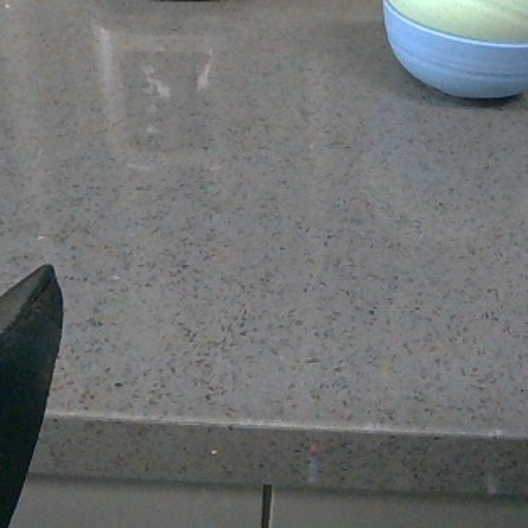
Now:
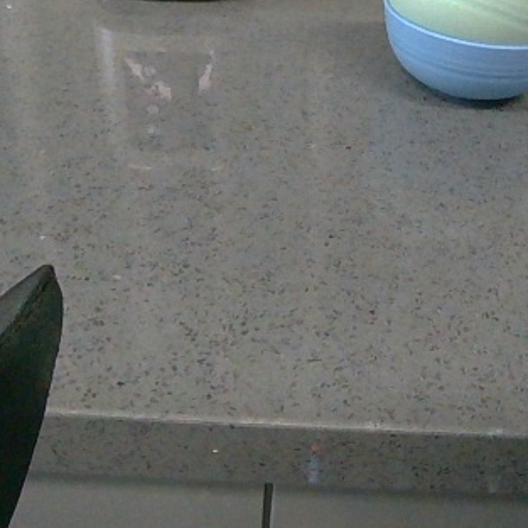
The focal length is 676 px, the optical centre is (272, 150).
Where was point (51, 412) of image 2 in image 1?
[50, 413]
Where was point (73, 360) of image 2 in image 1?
[71, 361]
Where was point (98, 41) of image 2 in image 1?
[96, 40]
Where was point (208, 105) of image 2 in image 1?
[206, 105]
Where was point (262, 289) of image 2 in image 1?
[261, 289]
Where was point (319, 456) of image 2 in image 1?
[318, 457]
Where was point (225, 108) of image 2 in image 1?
[223, 108]
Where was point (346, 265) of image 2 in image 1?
[345, 265]
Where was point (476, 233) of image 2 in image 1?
[475, 233]
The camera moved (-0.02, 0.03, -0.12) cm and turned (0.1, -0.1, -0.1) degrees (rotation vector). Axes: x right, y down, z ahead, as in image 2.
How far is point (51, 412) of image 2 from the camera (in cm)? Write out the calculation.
In image 1: (50, 413)
Lens distortion: small
With the camera's turn undone = (50, 413) rotated by (-0.1, 0.1, 0.1) degrees = (51, 414)
Shift in y = 414 - 412 = 2 px, too small to triangulate
Depth by eye ≈ 25.1 cm
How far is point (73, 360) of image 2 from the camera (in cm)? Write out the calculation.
In image 1: (71, 361)
Lens distortion: small
With the camera's turn undone = (71, 361) rotated by (-0.1, 0.1, 0.1) degrees = (72, 362)
Shift in y = 362 - 360 = 2 px, too small to triangulate
Depth by eye ≈ 27.0 cm
